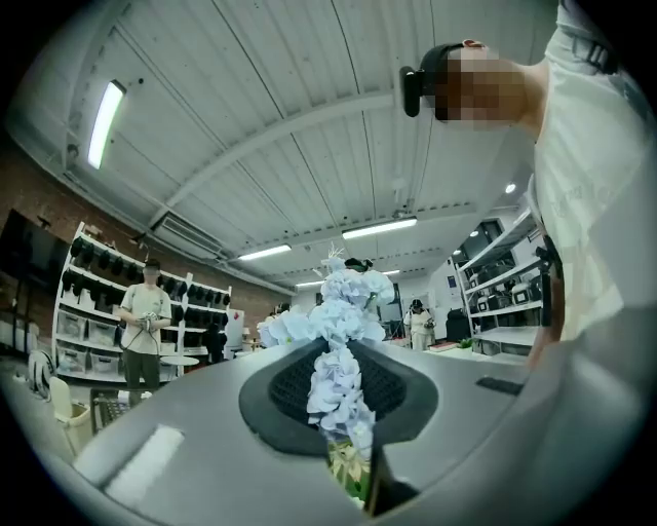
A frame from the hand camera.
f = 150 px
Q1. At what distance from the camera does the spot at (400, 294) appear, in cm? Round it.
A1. 513

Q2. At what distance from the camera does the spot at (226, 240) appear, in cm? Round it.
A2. 307

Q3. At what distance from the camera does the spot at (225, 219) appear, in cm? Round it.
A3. 241

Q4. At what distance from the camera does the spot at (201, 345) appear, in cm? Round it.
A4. 217

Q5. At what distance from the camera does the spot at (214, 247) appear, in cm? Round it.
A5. 280

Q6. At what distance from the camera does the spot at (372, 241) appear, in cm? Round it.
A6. 347

